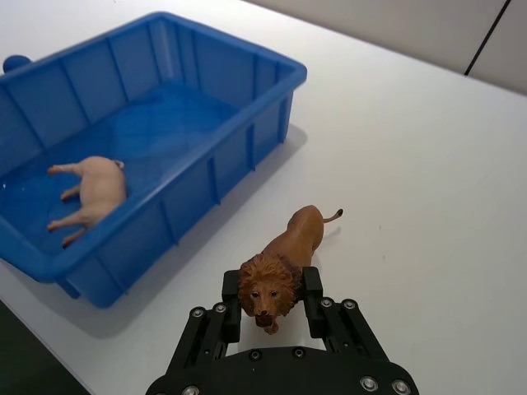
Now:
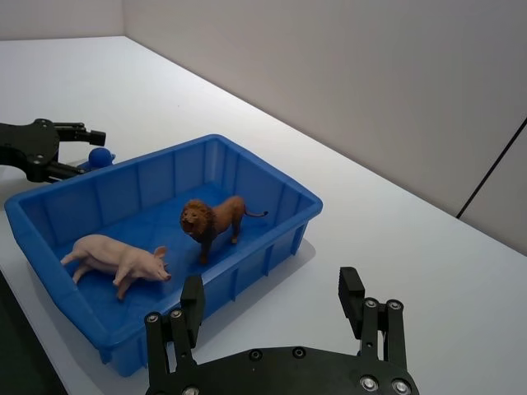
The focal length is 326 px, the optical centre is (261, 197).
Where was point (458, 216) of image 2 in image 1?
[466, 72]
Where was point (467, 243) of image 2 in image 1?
[479, 99]
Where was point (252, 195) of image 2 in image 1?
[220, 83]
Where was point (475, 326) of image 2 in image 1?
[499, 184]
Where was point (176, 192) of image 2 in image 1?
[129, 97]
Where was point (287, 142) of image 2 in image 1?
[255, 23]
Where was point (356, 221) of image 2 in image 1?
[350, 96]
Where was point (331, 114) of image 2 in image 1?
out of view
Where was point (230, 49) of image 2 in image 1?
out of view
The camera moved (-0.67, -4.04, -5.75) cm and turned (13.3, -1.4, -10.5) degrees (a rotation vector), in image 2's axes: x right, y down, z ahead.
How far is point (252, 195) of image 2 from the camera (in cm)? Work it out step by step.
Match in image 1: (220, 83)
Lens distortion: small
With the camera's turn undone = (220, 83) rotated by (-13.3, 1.4, 10.5) degrees = (244, 158)
Parallax in y = 158 − 195 = -37 px
Pixels from centre = 158 − 197 = -39 px
Depth = (focal length × move down − pixels from centre × move ahead) / parallax = (326 × (-4.04) − (-39) × (-5.75)) / (-37) = (-1317.04 − 224.25) / (-37) = -1541.29 / (-37) = 41.7 cm
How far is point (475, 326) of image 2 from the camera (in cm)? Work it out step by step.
Match in image 1: (499, 184)
Lens distortion: small
With the camera's turn undone = (499, 184) rotated by (-13.3, 1.4, 10.5) degrees = (511, 308)
Parallax in x = 511 − 475 = 36 px
Pixels from centre = 511 − 261 = 250 px
Depth = (focal length × move right − pixels from centre × move ahead) / parallax = (326 × (-0.67) − 250 × (-5.75)) / 36 = (-218.42 − (-1437.5)) / 36 = 1219.08 / 36 = 33.9 cm
